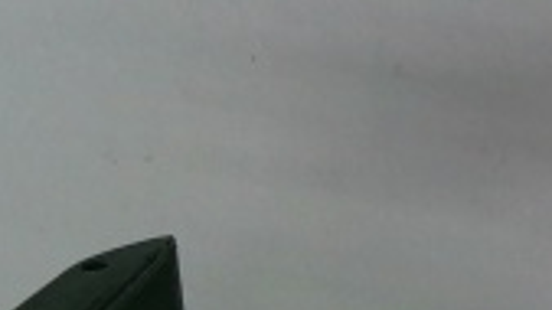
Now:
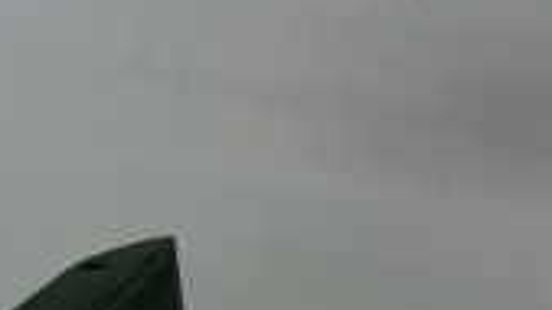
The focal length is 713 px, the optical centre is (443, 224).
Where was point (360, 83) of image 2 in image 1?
[337, 158]
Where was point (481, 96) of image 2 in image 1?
[466, 171]
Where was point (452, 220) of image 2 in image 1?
[439, 299]
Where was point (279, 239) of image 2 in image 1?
out of view
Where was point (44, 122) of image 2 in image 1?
[4, 199]
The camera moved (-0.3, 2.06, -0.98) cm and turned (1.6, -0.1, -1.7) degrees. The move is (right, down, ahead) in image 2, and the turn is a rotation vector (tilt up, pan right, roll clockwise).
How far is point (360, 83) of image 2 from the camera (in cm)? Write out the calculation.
Match in image 1: (337, 158)
Lens distortion: small
Without the rotation = (337, 158) rotated by (-1.6, 0.1, 1.7) degrees = (340, 175)
Parallax in y = 175 − 83 = 92 px
Pixels from centre = 175 − 224 = -49 px
Depth = (focal length × move down − pixels from centre × move ahead) ÷ parallax = (713 × 2.06 − (-49) × (-0.98)) ÷ 92 = (1468.78 − 48.02) ÷ 92 = 1420.76 ÷ 92 = 15.4 cm
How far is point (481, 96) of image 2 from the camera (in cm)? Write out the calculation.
Match in image 1: (466, 171)
Lens distortion: small
Without the rotation = (466, 171) rotated by (-1.6, 0.1, 1.7) degrees = (468, 192)
Parallax in y = 192 − 96 = 96 px
Pixels from centre = 192 − 224 = -32 px
Depth = (focal length × move down − pixels from centre × move ahead) ÷ parallax = (713 × 2.06 − (-32) × (-0.98)) ÷ 96 = (1468.78 − 31.36) ÷ 96 = 1437.42 ÷ 96 = 15.0 cm
